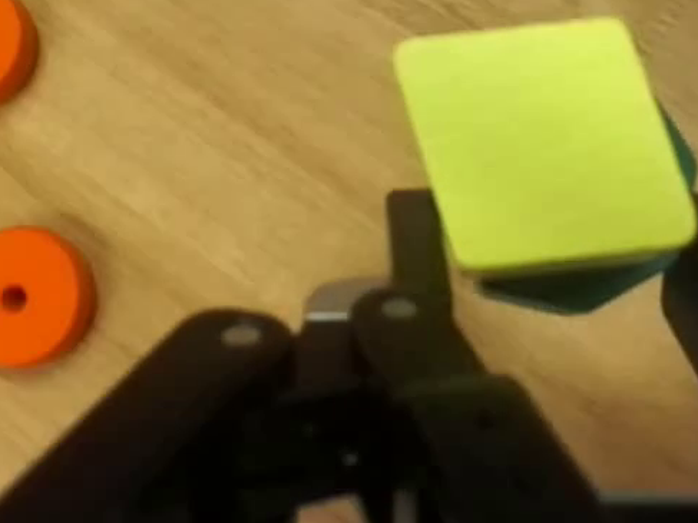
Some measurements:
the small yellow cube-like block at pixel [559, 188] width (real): 3.5 centimeters
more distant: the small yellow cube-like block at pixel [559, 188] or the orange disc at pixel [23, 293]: the orange disc
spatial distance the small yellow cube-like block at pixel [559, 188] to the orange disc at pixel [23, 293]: 18.0 centimeters
